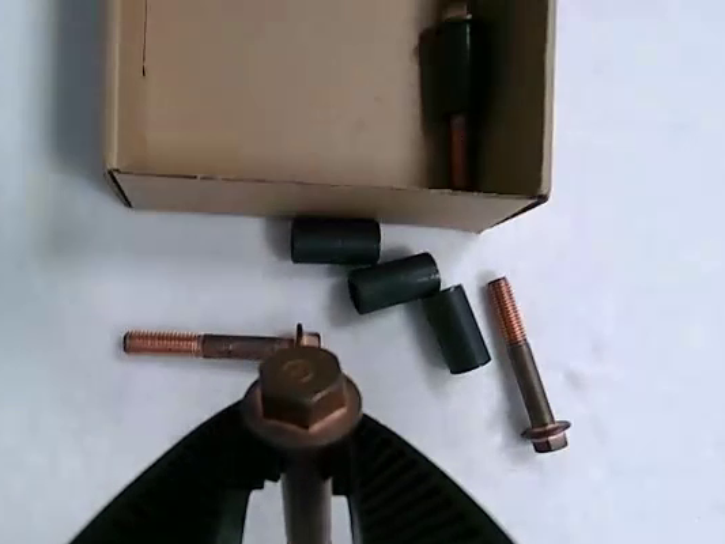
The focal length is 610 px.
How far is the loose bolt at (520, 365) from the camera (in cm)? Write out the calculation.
Actual size ≈ 7.5 cm
Opposite edges: (487, 287), (557, 451)
Apparent size = √((557 − 487)² + (451 − 287)²) = 178 px
Distance = focal length × actual size / apparent size = 610 × 7.5 / 178 = 25.7 cm
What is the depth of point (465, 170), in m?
0.26
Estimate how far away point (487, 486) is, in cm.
26.3
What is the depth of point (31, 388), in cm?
23.7
